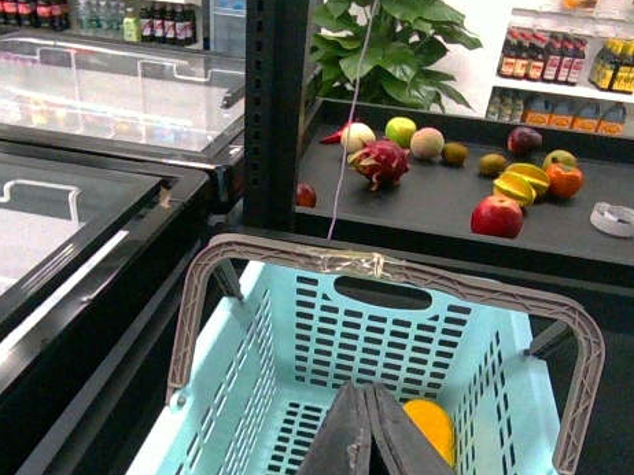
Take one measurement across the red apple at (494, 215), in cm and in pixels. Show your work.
Real size ~ 9.3 cm
Opposite edges: (473, 212), (522, 219)
Size in the image = sqrt((522 - 473)**2 + (219 - 212)**2) = 49 px
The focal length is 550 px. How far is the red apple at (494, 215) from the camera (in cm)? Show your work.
Depth = focal length * real size / size in the image = 550 * 9.3 / 49 = 104.4 cm
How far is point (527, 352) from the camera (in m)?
0.48
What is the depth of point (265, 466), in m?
0.60
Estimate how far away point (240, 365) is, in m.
0.52
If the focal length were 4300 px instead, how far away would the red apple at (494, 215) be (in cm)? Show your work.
Depth = focal length * real size / size in the image = 4300 * 9.3 / 49 = 816.1 cm
